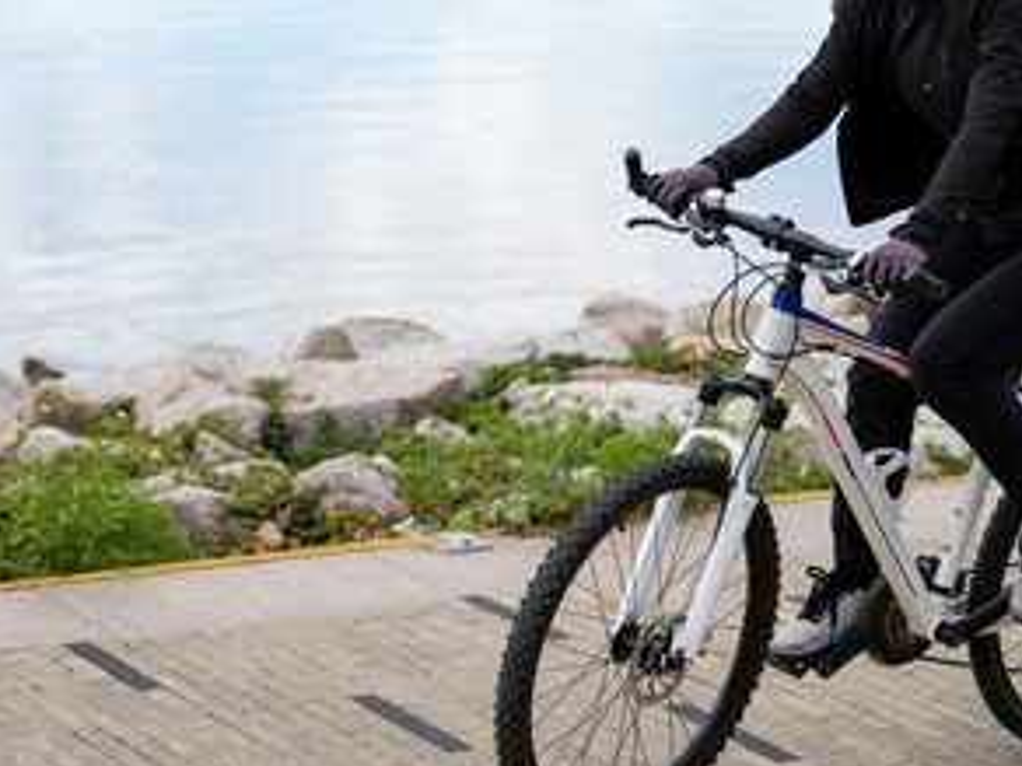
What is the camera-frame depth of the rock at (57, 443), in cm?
812.5
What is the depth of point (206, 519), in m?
6.89
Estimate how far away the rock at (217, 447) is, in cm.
800.0
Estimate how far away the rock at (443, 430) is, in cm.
839.8
